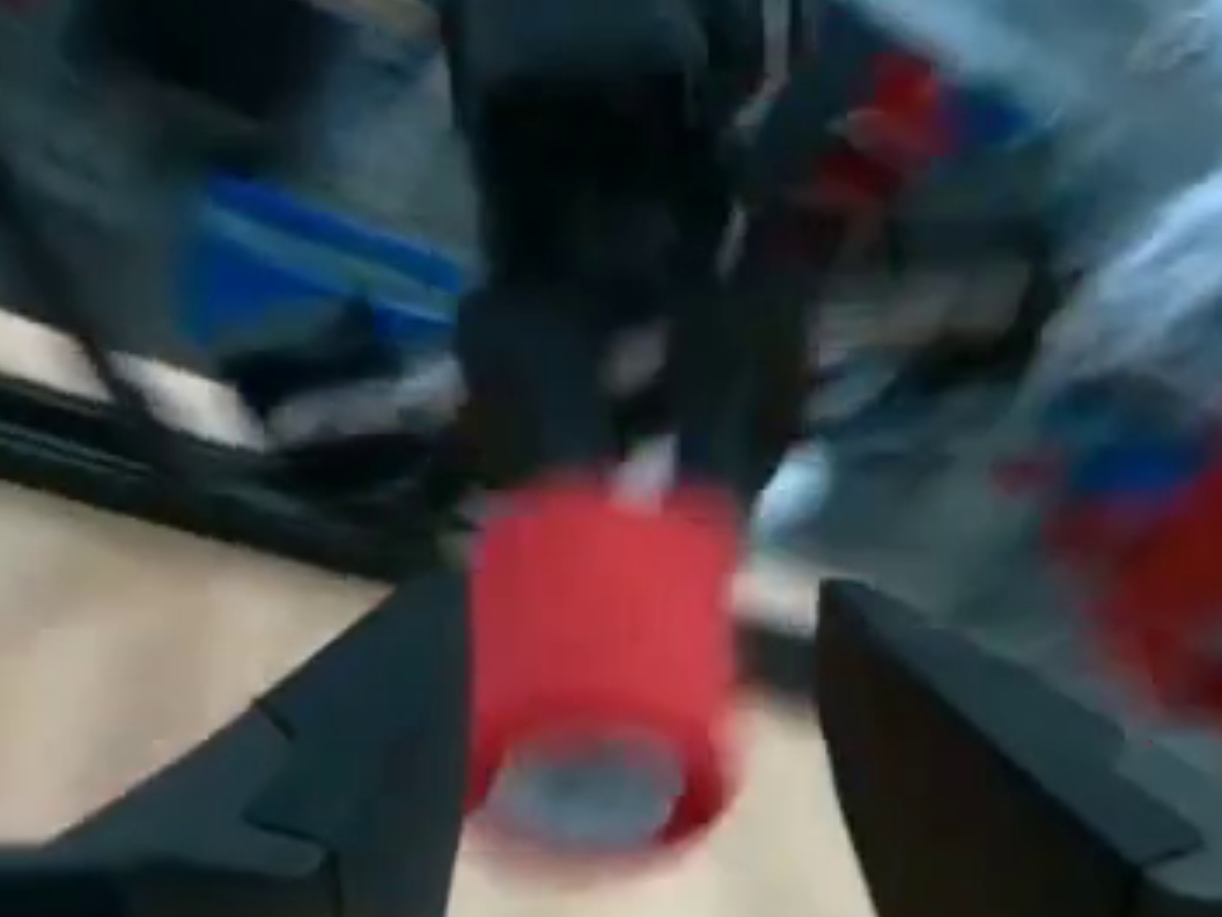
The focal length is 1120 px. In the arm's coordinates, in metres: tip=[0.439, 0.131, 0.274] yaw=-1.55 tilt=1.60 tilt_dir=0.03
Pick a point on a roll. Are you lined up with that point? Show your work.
Roll: pixel (595, 665)
Spot straight below the gripper: below the picture
Offset right in the picture ≈ 0.012 m
Offset up in the picture ≈ 0.053 m
Picture right, in the arm's axes = (cos(yaw), sin(yaw)) = (cos(-1.55), sin(-1.55)) = (0.021, -1.000)
Picture up, in the arm's axes = (-sin(yaw), cos(yaw)) = (1.000, 0.021)
Move = offset right · picture right + offset up · picture up = 0.012 · (0.021, -1.000) + 0.053 · (1.000, 0.021) = (0.053, -0.011) m
Target = tip + move = (0.439, 0.131) + (0.053, -0.011) = (0.492, 0.120) m
Distance to move = √(0.053² + (-0.011)²) = 0.054 m
Lined up (within 0.02 m)? 0.054 ≥ 0.02, so no
